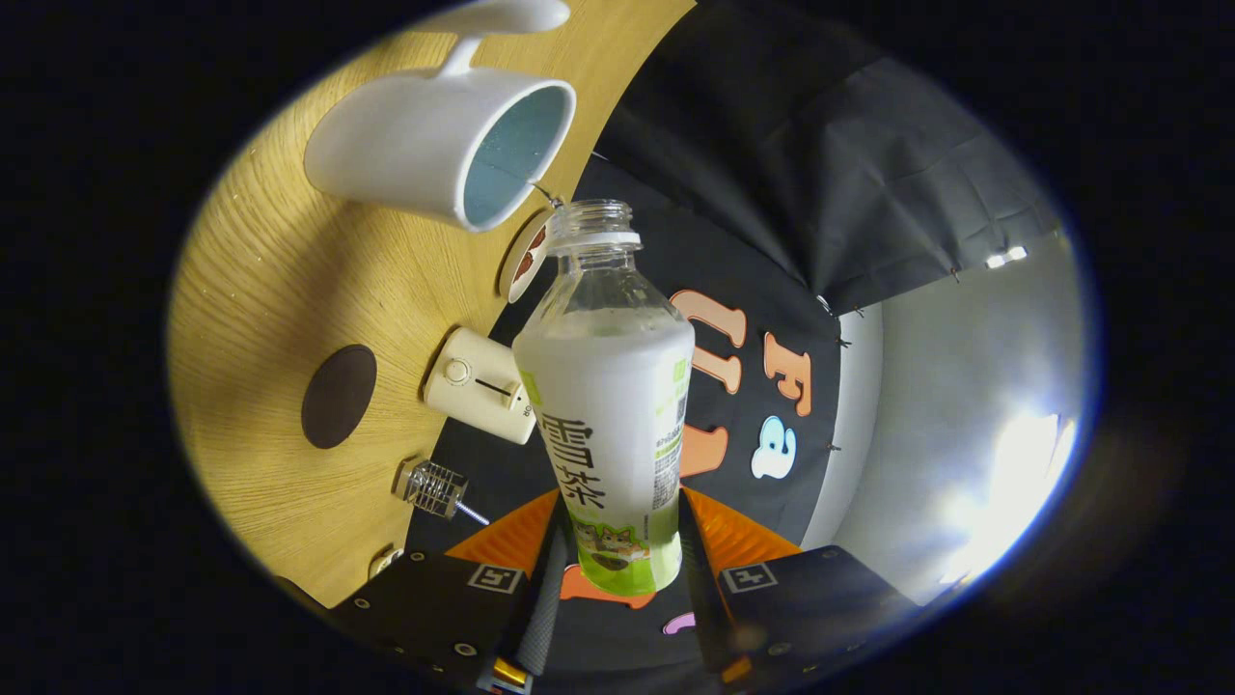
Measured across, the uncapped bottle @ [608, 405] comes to 4.7 centimetres.
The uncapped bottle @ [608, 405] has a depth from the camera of 8.0 centimetres.
